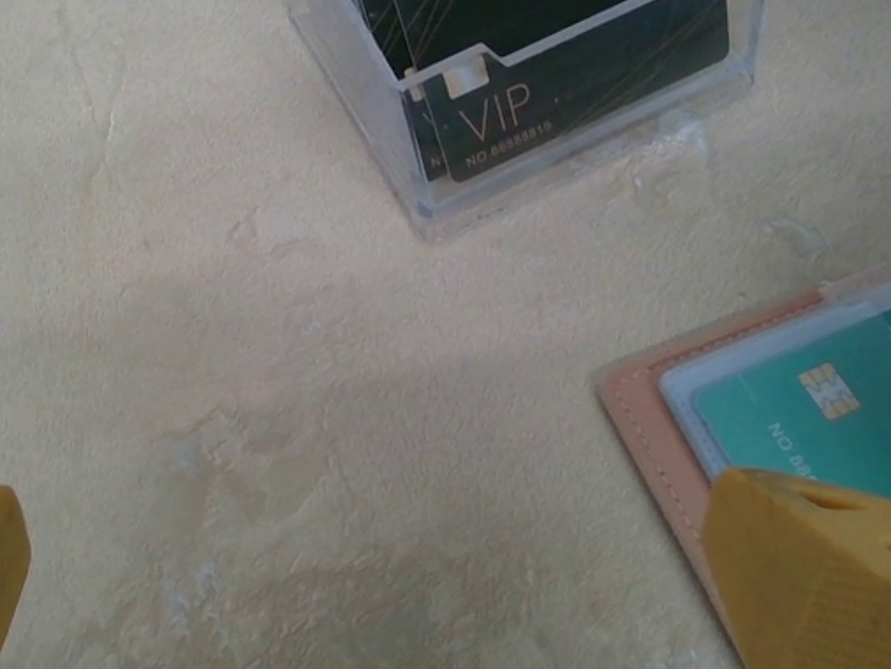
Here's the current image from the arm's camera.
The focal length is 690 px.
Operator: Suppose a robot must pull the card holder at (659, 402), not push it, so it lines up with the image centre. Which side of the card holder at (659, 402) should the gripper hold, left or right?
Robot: left
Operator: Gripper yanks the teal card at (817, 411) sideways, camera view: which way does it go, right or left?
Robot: left
